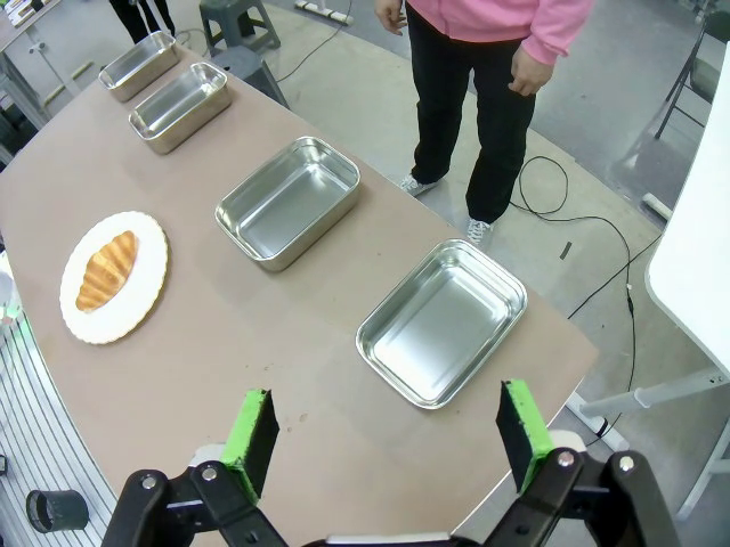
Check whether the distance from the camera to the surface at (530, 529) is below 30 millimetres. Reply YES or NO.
NO

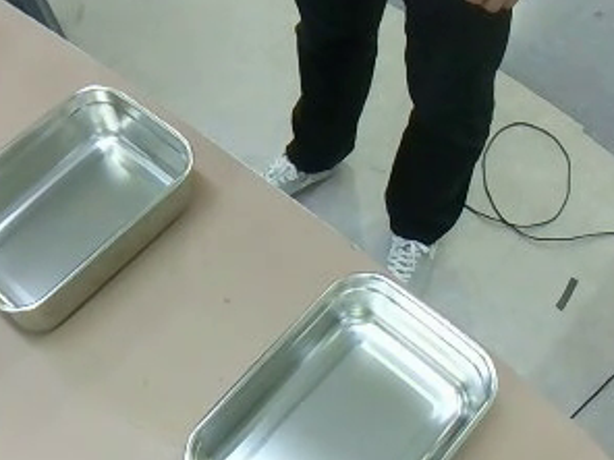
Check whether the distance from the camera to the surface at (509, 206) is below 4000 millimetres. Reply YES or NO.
YES

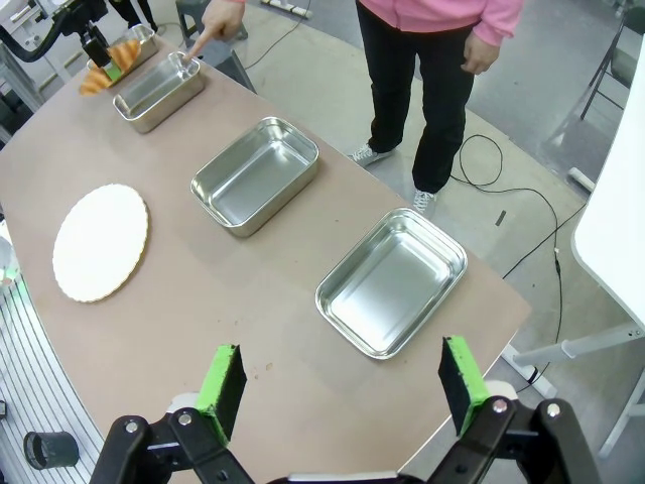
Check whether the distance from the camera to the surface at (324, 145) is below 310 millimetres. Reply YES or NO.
NO

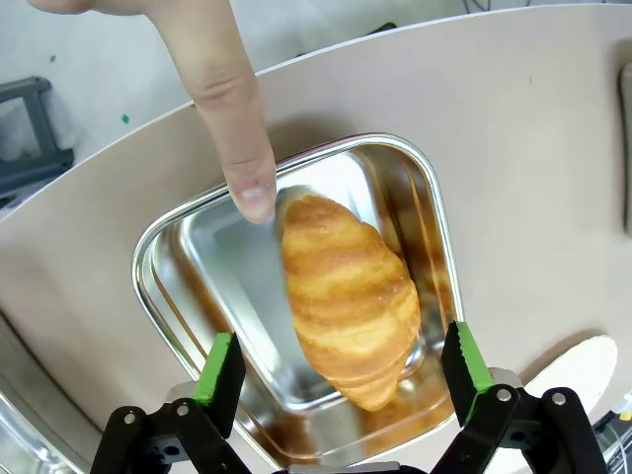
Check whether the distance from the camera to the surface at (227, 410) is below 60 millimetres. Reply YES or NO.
NO

